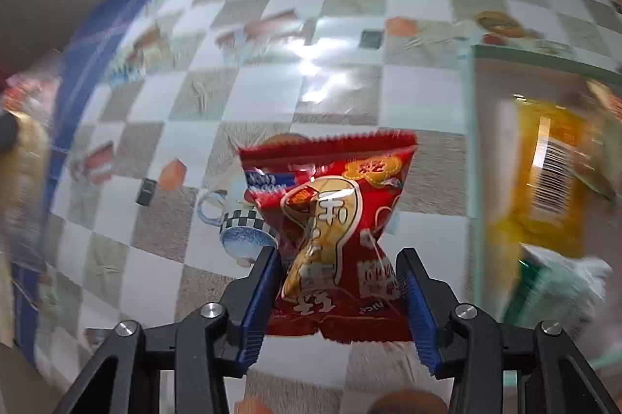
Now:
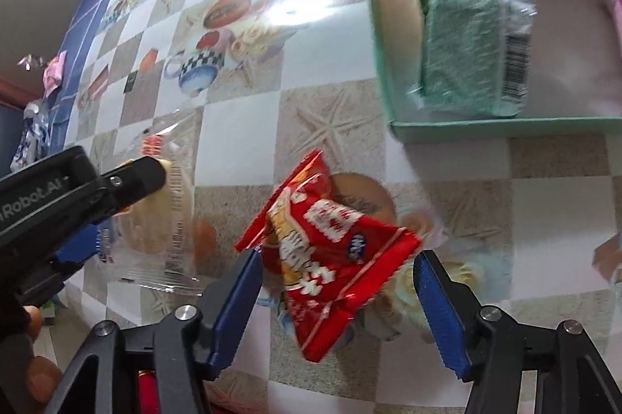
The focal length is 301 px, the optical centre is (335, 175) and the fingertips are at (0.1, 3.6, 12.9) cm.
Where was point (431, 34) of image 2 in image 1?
[529, 314]
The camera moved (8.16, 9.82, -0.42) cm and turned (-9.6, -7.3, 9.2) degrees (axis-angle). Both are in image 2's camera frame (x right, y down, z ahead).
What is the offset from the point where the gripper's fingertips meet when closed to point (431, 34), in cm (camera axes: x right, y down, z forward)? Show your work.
In image 1: (529, 314)
Lens distortion: too large to triangulate
Depth by eye ~ 12.0 cm
Right of the camera ~ 4.4 cm
Down from the camera ~ -6.4 cm
Offset = (right, down, depth) - fingertips = (4.4, -6.4, 12.0) - (0.1, 3.6, 12.9) = (4.3, -10.0, -0.9) cm
Would the fingertips close on that exact spot? no
